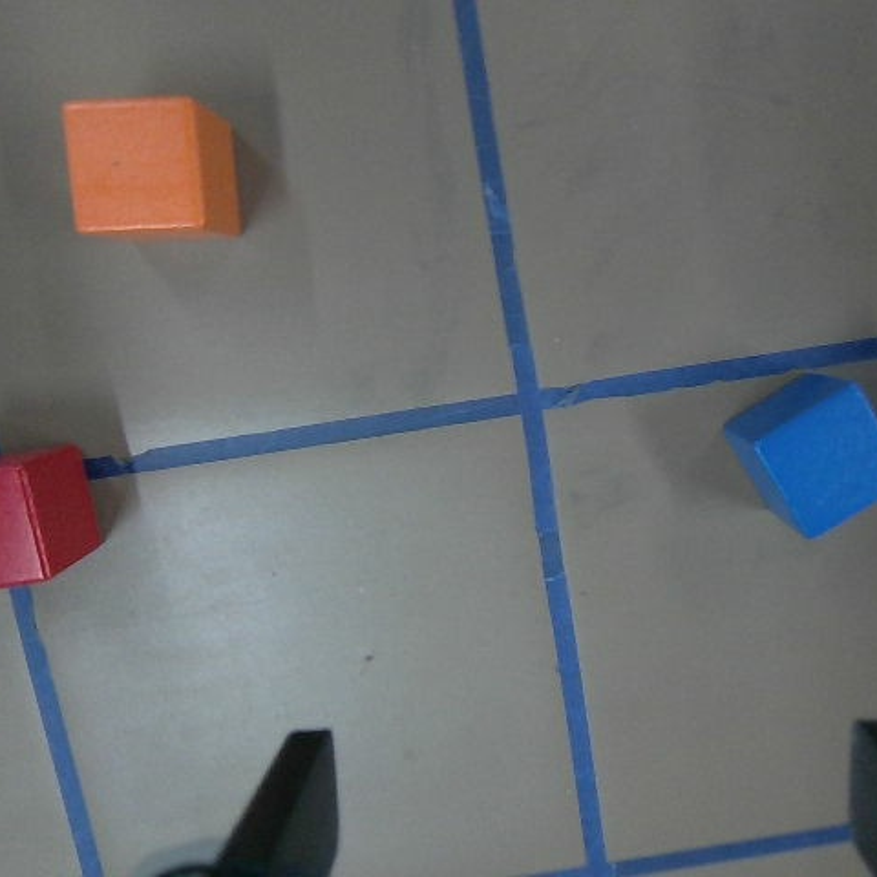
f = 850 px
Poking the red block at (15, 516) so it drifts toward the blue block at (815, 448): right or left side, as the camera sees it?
Left
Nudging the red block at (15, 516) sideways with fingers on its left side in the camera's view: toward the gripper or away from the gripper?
Toward the gripper
